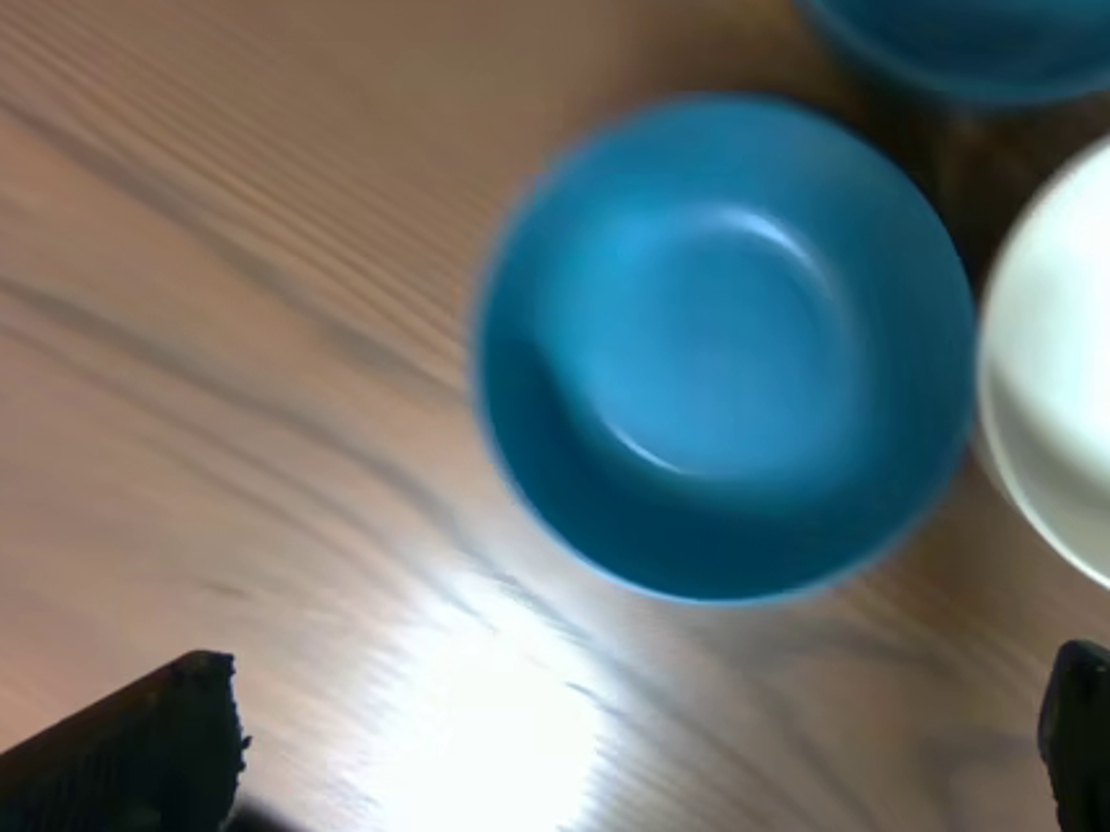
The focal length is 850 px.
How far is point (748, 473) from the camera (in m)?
0.332
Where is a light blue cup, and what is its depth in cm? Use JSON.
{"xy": [724, 377], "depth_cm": 33.1}
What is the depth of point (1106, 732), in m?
0.085
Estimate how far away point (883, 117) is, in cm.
33.2
